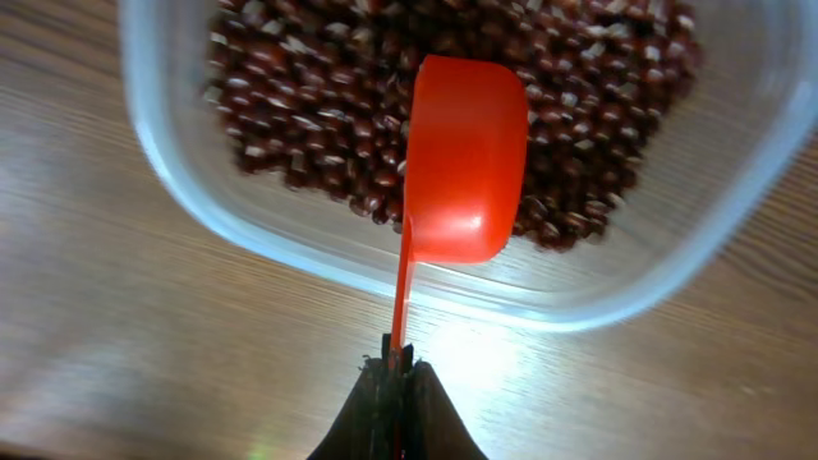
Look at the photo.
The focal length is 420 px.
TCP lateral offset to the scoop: 16 mm right
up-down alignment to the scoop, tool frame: 56 mm up
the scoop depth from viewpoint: 102 mm
